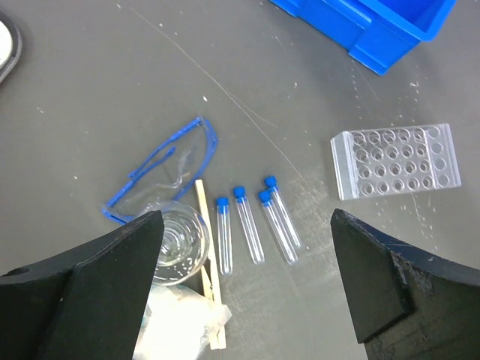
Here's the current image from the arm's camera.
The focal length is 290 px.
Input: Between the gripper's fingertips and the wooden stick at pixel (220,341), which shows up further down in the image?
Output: the wooden stick at pixel (220,341)
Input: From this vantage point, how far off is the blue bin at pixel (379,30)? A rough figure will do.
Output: 13 inches
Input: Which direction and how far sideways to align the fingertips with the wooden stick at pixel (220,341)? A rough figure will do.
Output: left by 1 inch
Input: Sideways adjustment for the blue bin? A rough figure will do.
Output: right by 6 inches
